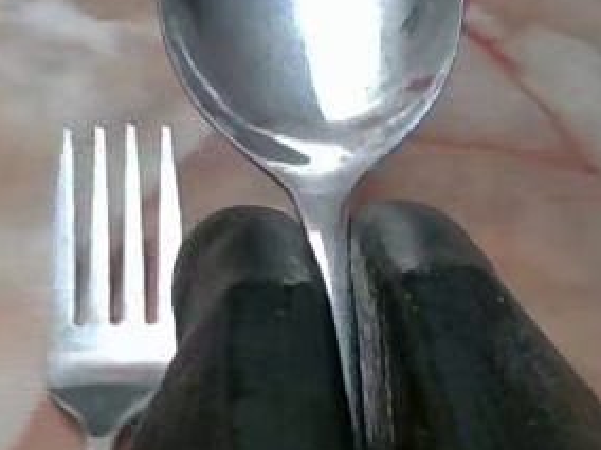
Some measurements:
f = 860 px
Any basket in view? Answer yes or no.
No
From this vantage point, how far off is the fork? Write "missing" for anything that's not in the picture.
Around 137 millimeters
